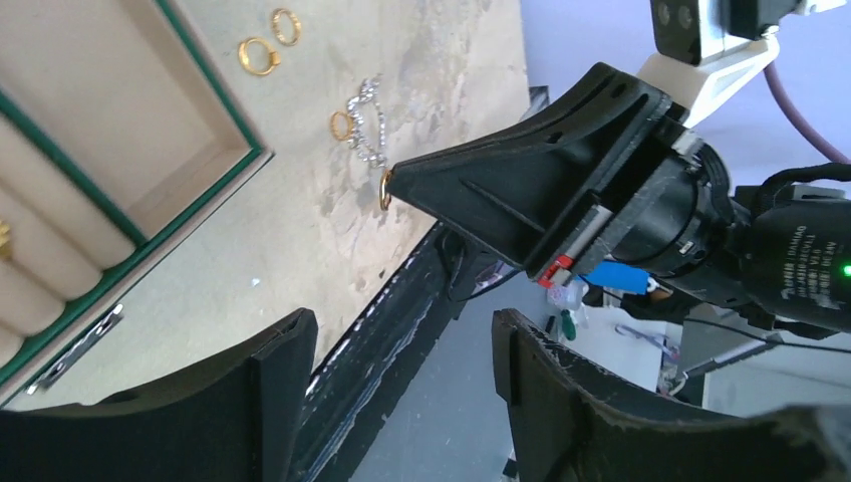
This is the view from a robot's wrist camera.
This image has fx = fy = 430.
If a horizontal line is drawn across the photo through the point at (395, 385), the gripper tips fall above it.
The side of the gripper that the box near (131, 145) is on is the left.
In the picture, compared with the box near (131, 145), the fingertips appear lower.
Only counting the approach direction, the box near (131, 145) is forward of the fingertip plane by 6.8 centimeters.
